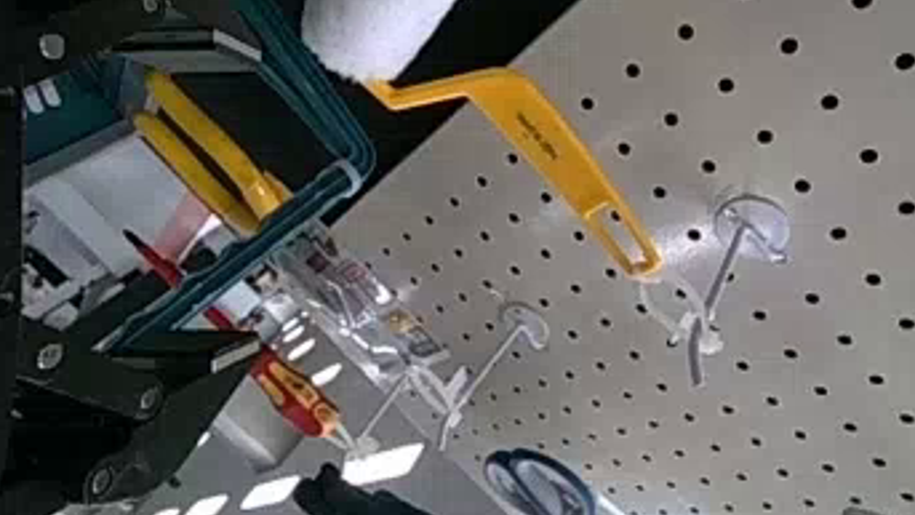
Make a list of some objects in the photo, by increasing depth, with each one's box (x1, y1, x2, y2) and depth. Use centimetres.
yellow plastic handle: [365, 69, 662, 278]; 20.3 cm
white pegboard hook: [654, 195, 790, 387]; 27.5 cm
yellow plastic handle: [147, 72, 283, 219]; 29.0 cm
clear plastic package: [275, 221, 448, 366]; 30.6 cm
yellow plastic handle: [133, 112, 259, 235]; 30.8 cm
white pegboard hook: [437, 302, 550, 451]; 38.9 cm
red yellow screwdriver: [123, 229, 339, 438]; 41.0 cm

